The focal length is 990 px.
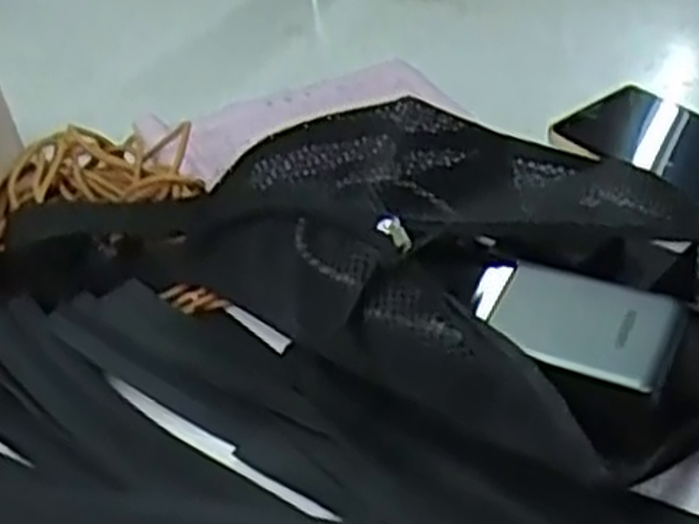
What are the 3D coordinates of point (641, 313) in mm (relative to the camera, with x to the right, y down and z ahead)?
(117, 21, 394)

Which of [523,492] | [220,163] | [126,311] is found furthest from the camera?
[220,163]

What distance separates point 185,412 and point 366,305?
0.319 feet

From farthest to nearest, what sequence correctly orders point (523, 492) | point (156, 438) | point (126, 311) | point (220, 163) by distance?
point (220, 163) → point (126, 311) → point (156, 438) → point (523, 492)

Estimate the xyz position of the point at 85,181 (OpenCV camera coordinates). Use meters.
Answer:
(-0.148, -0.046, 0.564)

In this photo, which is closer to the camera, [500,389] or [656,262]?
[500,389]

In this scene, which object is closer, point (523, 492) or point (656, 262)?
point (523, 492)

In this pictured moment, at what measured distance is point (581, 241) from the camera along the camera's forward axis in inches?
16.54

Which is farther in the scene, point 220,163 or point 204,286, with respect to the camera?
point 220,163

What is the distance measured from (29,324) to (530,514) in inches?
9.77

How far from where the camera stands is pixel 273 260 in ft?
1.54

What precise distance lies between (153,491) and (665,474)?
206 millimetres

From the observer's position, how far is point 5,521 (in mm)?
406

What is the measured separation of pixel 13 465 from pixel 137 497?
6.2cm

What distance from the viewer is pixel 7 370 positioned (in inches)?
17.77

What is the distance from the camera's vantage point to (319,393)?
0.44 metres

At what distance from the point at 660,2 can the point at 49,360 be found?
2.764 ft

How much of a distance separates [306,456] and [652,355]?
14.5 cm

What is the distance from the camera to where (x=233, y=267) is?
48.2 cm

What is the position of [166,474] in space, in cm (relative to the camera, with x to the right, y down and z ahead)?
(-7.6, 8.9, 42.0)

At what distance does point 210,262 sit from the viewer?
489 mm

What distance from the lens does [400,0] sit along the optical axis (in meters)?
0.78

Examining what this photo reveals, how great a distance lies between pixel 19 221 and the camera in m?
0.52
